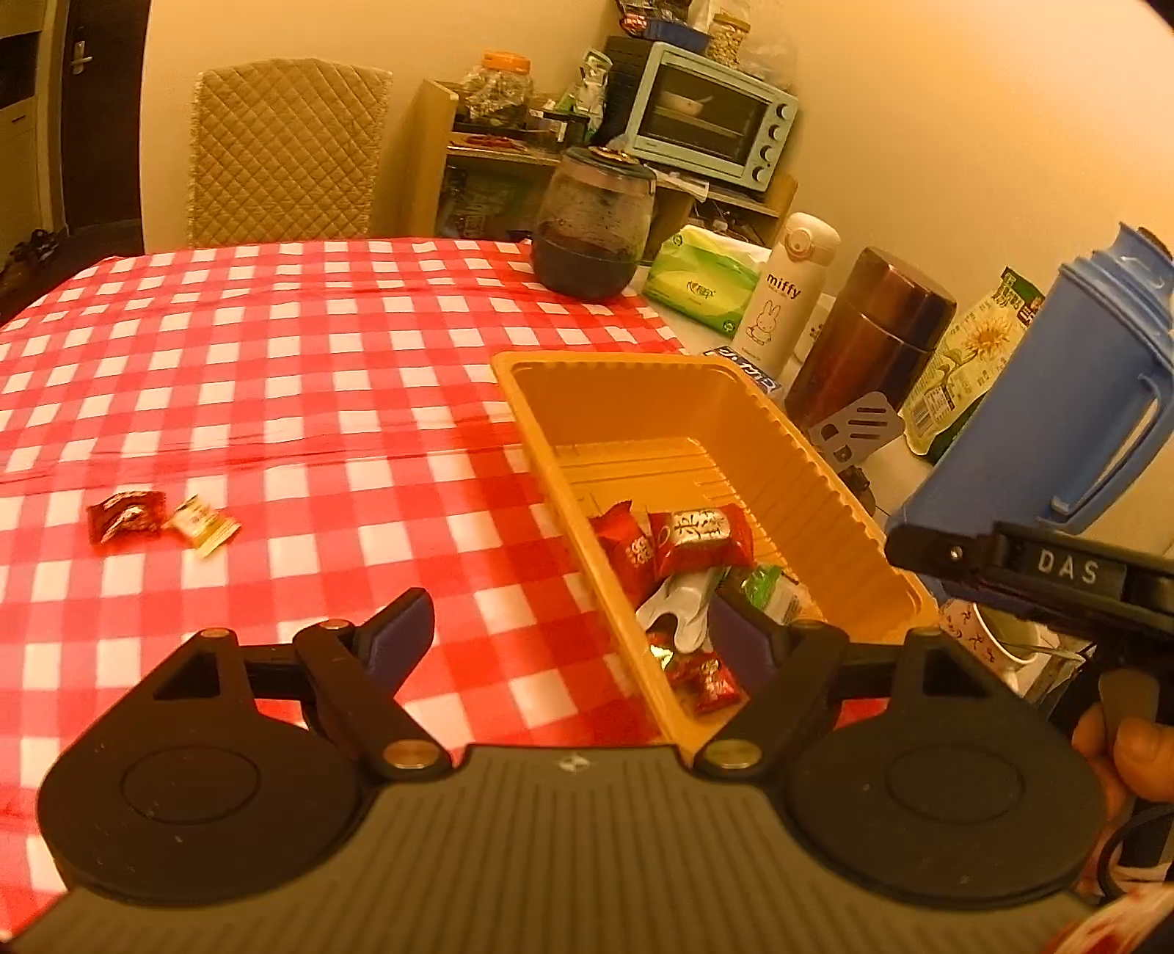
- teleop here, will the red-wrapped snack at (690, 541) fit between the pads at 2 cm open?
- No.
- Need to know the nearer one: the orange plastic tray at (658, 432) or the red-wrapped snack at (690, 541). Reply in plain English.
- Between the orange plastic tray at (658, 432) and the red-wrapped snack at (690, 541), the lens is nearest to the red-wrapped snack.
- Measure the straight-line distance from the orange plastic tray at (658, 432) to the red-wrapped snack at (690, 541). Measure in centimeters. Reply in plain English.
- The Euclidean distance from the orange plastic tray at (658, 432) to the red-wrapped snack at (690, 541) measures 16.1 cm.
